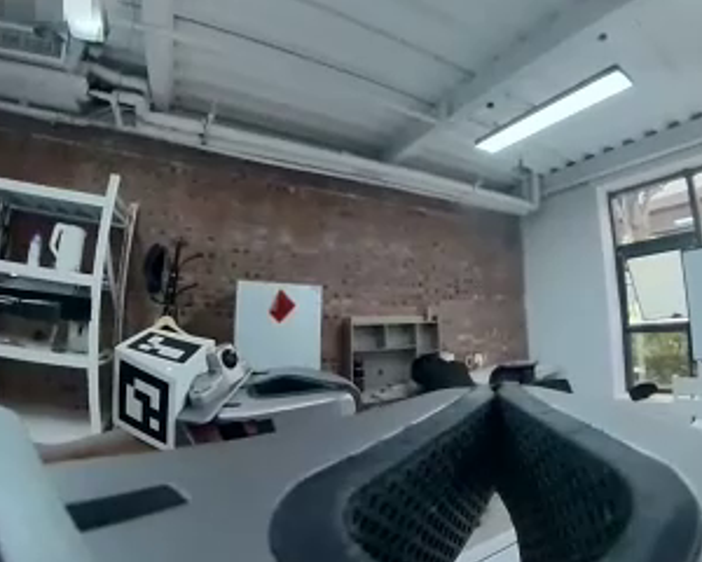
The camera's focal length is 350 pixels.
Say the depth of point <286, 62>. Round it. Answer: 2.19 metres.
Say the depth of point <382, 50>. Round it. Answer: 1.95 metres.
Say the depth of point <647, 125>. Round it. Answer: 2.11 metres.
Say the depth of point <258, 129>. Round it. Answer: 3.13 metres.
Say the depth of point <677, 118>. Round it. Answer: 1.88 metres.
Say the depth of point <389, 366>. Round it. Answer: 3.20 metres.
